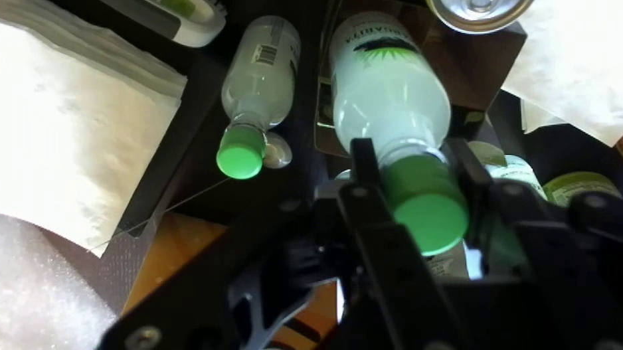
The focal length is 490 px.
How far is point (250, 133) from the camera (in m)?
0.277
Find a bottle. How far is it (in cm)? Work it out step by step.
Position in the image: (259, 82)
Edge pixels: (222, 91), (291, 103)
Size in pixels = sqrt((291 - 222)^2 + (103 - 91)^2) = 70 px
Physical size: about 4.7 cm
Distance = focal length * physical size / size in pixels = 490 * 4.7 / 70 = 32.9 cm
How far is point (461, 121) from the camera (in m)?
0.311
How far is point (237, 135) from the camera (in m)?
0.275
